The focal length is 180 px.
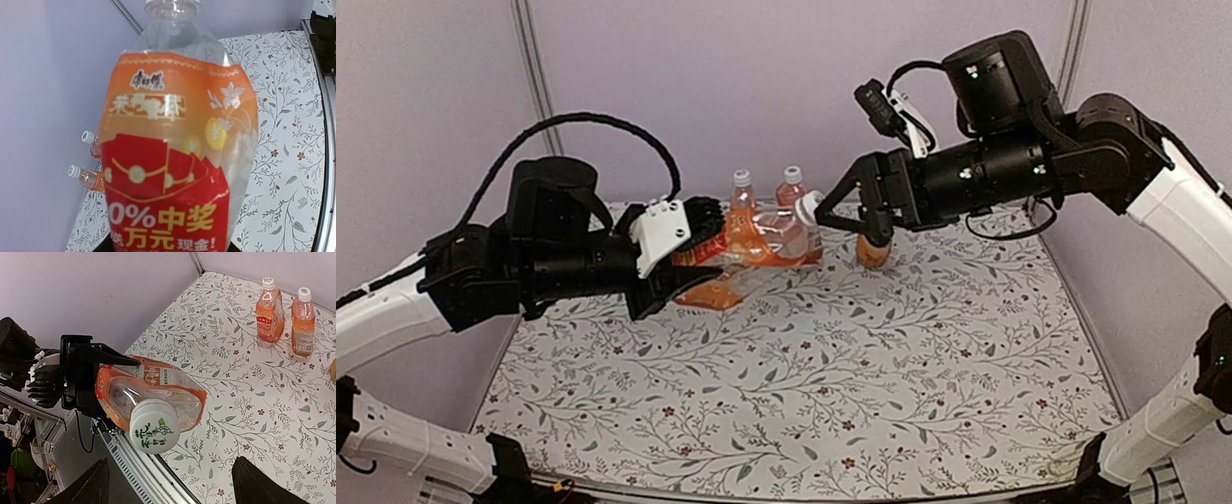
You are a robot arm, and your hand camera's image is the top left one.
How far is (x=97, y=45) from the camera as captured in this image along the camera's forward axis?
2.155 feet

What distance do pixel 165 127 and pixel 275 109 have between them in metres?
0.448

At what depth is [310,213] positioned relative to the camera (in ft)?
0.776

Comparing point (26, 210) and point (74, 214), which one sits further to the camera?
point (74, 214)

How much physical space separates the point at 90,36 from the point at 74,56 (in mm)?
116

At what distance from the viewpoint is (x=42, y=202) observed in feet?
1.588

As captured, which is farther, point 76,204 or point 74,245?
point 76,204

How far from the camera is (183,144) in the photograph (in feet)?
0.148

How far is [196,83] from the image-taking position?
0.051 m

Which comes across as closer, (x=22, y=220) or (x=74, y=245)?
(x=22, y=220)

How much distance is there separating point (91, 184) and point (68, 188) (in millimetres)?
276

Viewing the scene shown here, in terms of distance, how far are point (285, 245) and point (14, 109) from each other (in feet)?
2.549

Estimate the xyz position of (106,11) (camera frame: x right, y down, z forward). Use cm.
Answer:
(-27.2, -50.7, 67.0)

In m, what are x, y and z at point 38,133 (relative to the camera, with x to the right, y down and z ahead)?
(-0.424, 0.032, 0.488)

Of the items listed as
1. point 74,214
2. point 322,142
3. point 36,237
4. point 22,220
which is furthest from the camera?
point 74,214

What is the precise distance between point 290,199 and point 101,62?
77.2 centimetres

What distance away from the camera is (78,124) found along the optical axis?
0.613 metres

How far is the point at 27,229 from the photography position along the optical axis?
42.0 centimetres

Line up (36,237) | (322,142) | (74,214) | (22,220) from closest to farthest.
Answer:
(322,142) < (22,220) < (36,237) < (74,214)

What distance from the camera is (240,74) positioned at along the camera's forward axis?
6.2cm

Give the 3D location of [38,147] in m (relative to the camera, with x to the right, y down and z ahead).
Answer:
(-0.425, 0.078, 0.489)

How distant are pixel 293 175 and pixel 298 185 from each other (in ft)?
0.080

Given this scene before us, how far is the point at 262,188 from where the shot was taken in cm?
32.3
